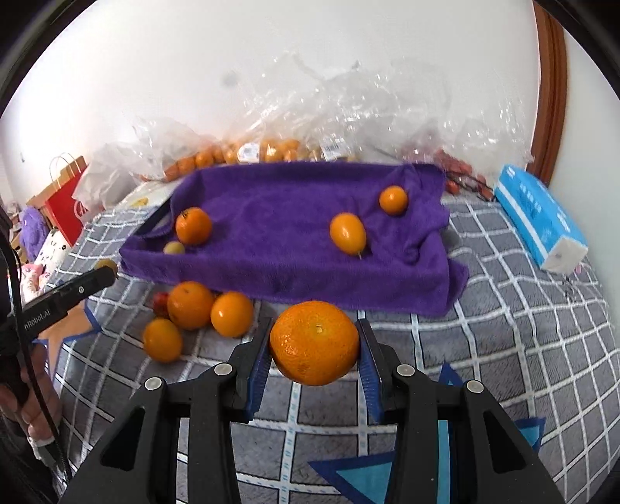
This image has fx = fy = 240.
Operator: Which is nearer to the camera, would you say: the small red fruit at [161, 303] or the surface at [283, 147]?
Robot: The small red fruit at [161, 303]
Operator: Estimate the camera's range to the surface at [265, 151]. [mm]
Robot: 385 mm
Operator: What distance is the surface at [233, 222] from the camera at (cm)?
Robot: 27.2 cm
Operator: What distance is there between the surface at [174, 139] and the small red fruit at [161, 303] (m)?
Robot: 0.352 m
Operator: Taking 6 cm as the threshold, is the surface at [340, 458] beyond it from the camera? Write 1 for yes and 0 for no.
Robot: 1
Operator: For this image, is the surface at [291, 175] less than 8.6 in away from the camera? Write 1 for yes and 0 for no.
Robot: 0
